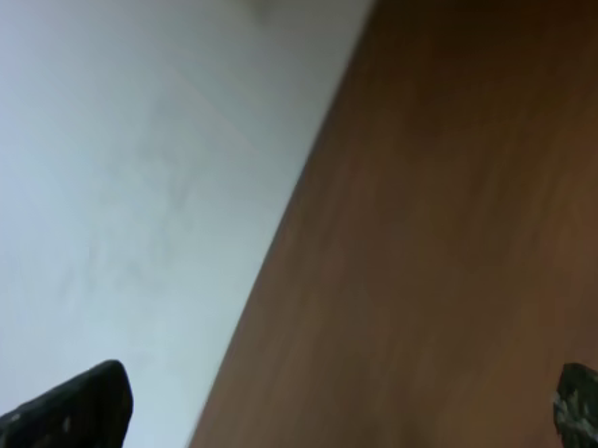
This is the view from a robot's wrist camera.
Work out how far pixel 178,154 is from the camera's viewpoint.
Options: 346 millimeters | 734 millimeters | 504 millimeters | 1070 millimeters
504 millimeters

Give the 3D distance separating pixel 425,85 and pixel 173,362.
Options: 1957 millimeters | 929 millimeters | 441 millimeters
441 millimeters

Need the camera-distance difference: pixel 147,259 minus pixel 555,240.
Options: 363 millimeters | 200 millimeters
200 millimeters

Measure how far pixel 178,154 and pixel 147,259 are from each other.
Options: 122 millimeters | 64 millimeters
122 millimeters

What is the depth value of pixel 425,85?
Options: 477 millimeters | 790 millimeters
477 millimeters

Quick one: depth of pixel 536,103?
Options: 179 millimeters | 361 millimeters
361 millimeters

